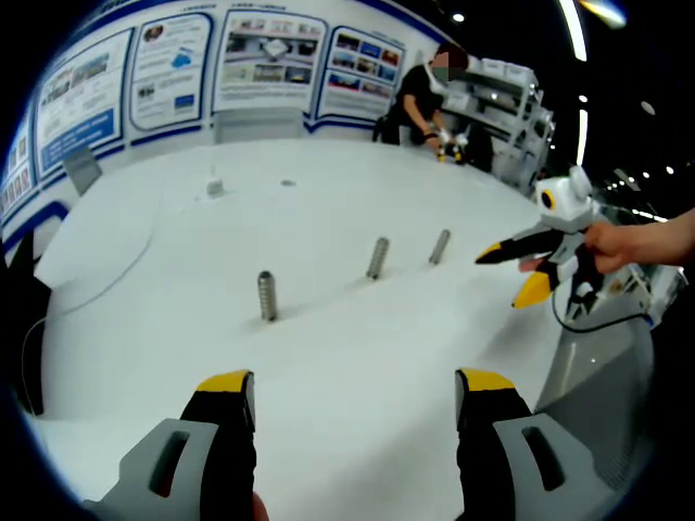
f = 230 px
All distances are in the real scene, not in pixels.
direct distance pixel <480, 233>–pixel <457, 98>	2549 mm.
less depth (pixel <457, 98> vs pixel <401, 290>)	Pixel <401, 290>.
distance from pixel <268, 333> to pixel <377, 68>	2776 mm.
line length pixel <432, 348> to pixel <401, 290>	89 mm.
depth reading for pixel <377, 68>	1829 mm.
